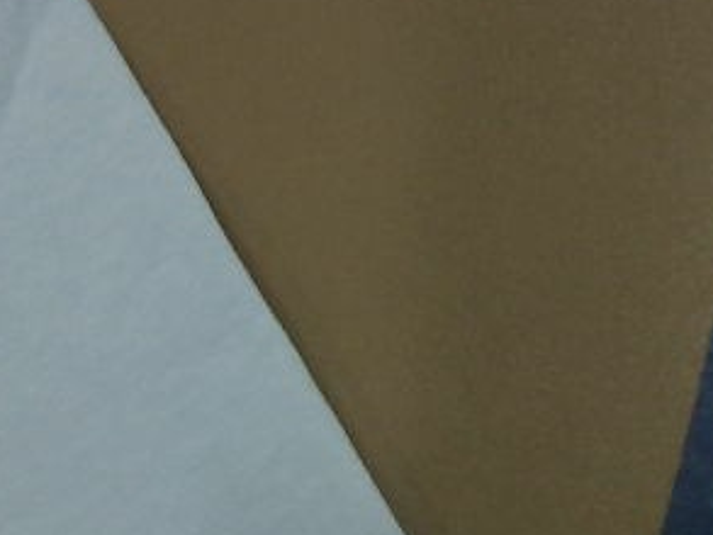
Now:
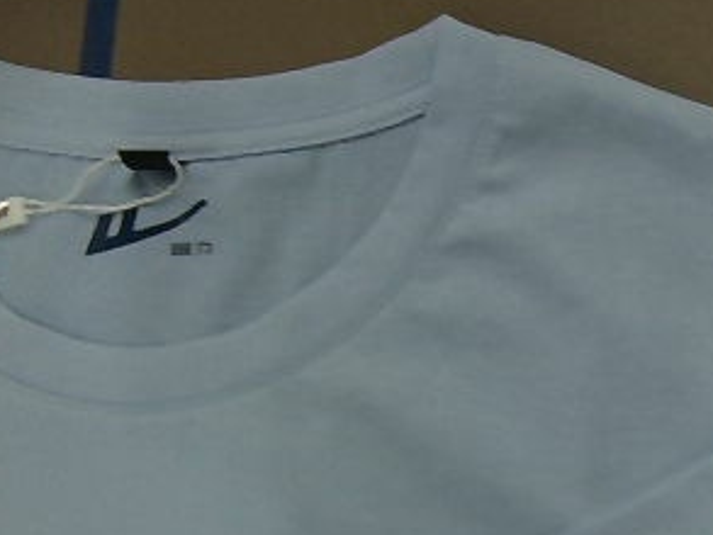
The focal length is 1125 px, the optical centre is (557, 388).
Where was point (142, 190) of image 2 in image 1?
out of view
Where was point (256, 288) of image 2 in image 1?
out of view
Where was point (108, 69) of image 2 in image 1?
out of view
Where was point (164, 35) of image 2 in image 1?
out of view
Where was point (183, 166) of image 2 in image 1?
out of view
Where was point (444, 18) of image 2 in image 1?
out of view
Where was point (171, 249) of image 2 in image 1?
out of view
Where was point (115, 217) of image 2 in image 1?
out of view
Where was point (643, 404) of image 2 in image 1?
out of view
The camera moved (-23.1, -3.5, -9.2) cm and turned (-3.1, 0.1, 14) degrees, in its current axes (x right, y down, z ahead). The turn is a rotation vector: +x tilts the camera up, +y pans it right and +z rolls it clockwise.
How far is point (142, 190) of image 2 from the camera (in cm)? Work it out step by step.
Same point in image 1: out of view, so can't triangulate
Estimated depth ~ 32.3 cm
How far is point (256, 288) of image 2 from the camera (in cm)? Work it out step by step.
Same point in image 1: out of view, so can't triangulate
Estimated depth ~ 31.5 cm
